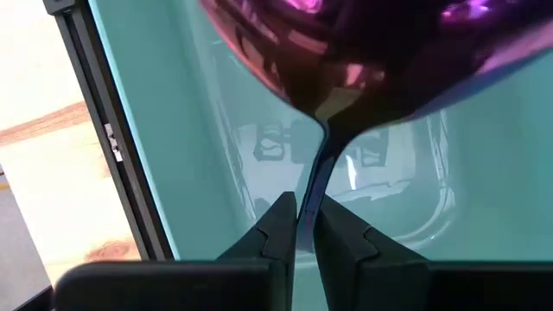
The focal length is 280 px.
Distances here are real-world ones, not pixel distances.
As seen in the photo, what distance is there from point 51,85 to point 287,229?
0.237 metres

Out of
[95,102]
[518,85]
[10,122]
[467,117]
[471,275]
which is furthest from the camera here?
[10,122]

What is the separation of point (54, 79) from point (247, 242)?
233mm

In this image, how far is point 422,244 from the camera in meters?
0.192

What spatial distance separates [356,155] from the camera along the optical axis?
18.9cm

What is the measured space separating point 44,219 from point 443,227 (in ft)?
1.032

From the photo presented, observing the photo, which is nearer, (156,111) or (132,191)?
(156,111)

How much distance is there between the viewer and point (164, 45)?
0.162 metres

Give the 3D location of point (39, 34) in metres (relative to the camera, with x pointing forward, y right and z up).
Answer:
(0.206, -0.178, 0.093)

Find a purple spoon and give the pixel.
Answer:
(363, 60)

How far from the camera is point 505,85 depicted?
12.8cm

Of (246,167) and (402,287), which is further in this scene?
(246,167)

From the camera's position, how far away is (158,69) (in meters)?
0.153

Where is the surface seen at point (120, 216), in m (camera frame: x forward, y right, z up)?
(0.224, -0.127, -0.047)

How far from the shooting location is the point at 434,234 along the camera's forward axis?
0.190 m

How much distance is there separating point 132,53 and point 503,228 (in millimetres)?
214

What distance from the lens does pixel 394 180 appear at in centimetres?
18.8

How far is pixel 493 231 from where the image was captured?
158 millimetres
